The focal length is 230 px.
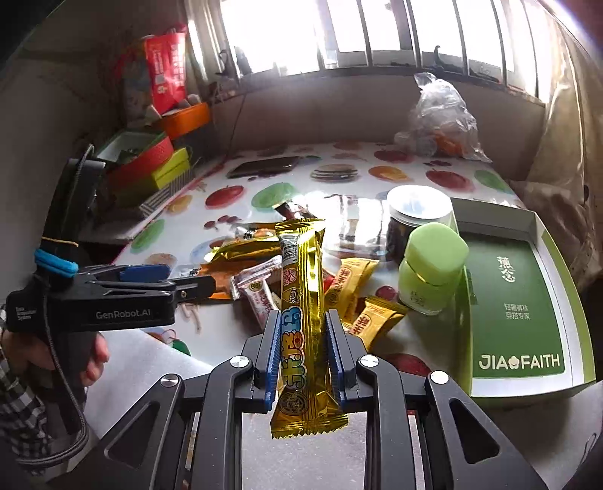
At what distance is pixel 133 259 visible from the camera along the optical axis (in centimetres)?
33.9

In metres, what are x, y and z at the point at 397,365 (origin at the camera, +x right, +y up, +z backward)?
(0.075, -0.084, -0.154)

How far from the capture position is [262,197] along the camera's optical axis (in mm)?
397

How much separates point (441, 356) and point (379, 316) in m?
0.065

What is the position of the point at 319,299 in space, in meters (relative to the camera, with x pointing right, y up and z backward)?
(0.010, -0.022, -0.117)

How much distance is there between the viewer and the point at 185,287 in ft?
0.492

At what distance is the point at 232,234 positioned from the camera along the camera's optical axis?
0.314 metres

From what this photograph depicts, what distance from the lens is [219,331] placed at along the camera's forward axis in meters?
0.208

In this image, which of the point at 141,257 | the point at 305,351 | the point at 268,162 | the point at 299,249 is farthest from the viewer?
the point at 268,162

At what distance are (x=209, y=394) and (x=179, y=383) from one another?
0.014 m

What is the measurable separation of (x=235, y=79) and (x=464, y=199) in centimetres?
74.5

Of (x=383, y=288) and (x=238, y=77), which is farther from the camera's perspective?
(x=238, y=77)

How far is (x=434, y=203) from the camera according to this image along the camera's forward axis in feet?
0.652

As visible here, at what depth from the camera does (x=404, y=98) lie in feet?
1.540

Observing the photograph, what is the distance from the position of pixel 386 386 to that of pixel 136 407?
81 mm

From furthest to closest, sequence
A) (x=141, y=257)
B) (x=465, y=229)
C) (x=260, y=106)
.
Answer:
(x=260, y=106), (x=141, y=257), (x=465, y=229)

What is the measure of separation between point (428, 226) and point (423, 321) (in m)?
0.082

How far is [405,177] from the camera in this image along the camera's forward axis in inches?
14.72

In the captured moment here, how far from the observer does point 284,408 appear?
0.087 meters

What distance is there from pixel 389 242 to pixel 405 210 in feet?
0.185

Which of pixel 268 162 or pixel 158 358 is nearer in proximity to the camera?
pixel 158 358

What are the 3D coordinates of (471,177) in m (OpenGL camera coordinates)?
(0.337, 0.157, -0.347)

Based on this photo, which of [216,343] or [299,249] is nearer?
[299,249]
